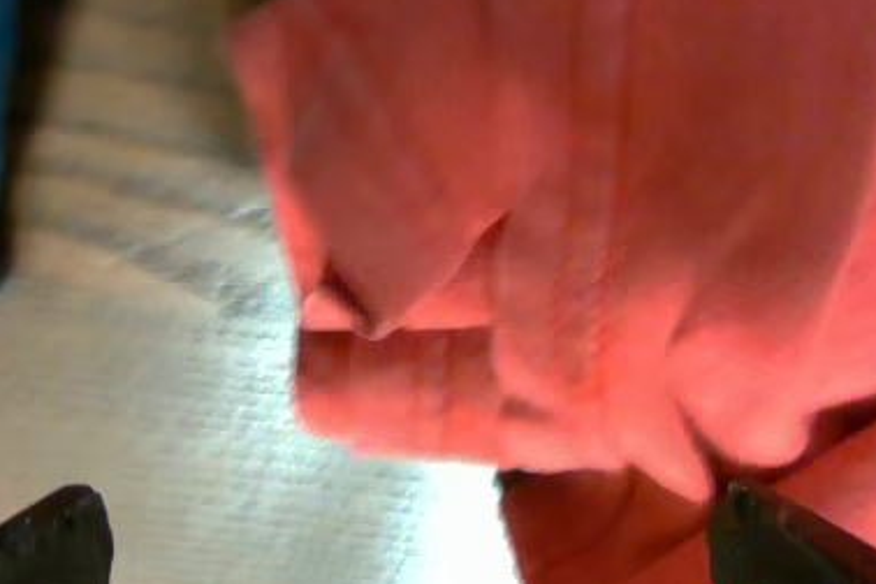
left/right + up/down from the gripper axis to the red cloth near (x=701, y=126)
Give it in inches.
Shift 1.5 inches right and 1.7 inches up.
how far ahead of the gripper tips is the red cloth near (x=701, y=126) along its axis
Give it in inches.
Close to 1.0 inches.
